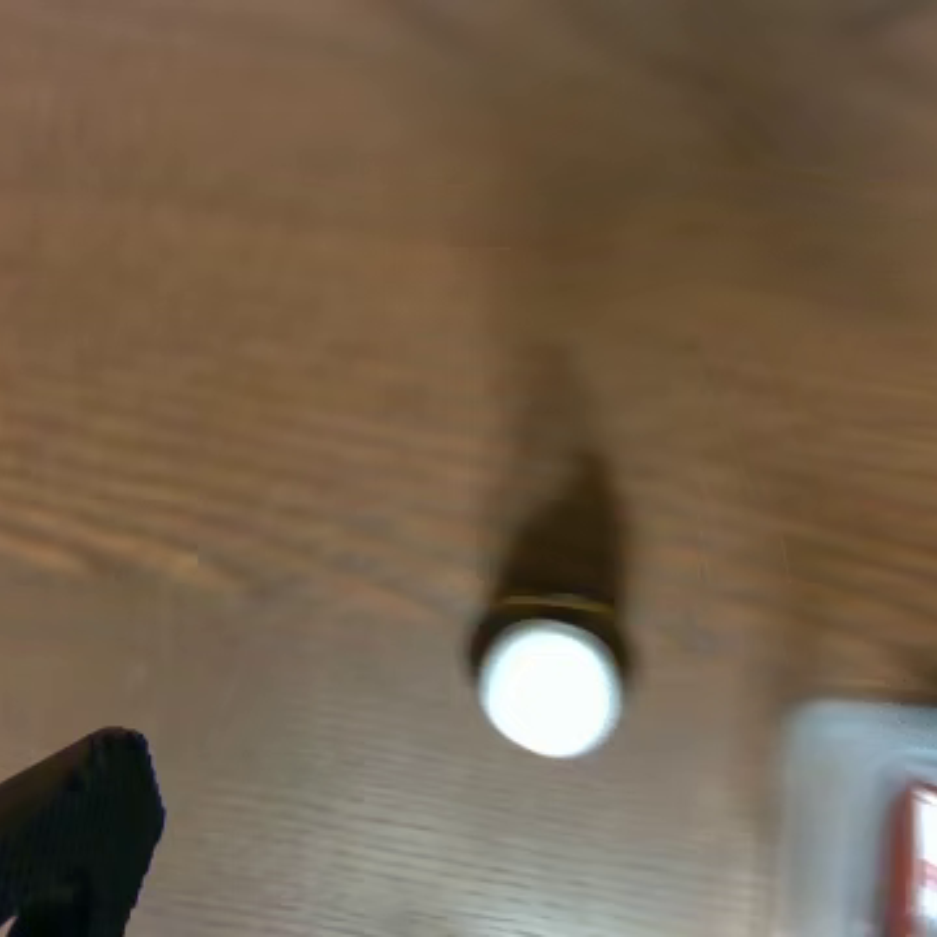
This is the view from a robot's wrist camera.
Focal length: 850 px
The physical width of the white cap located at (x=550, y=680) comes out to 0.034 m.
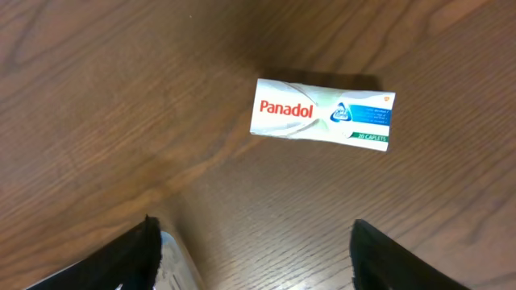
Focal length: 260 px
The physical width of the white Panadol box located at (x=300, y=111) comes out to 0.046 m.
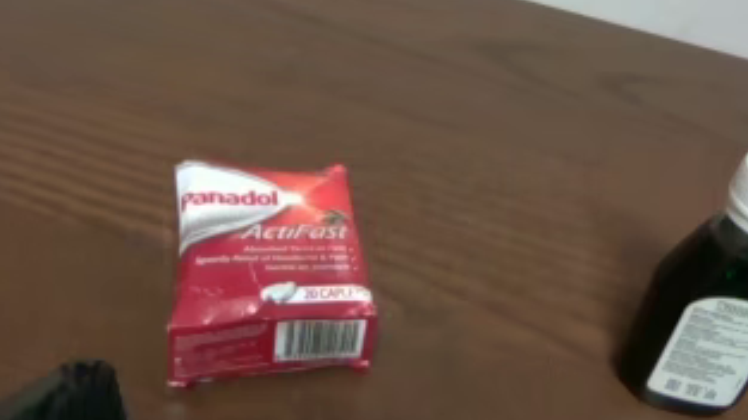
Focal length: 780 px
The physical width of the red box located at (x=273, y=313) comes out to 0.065 m.
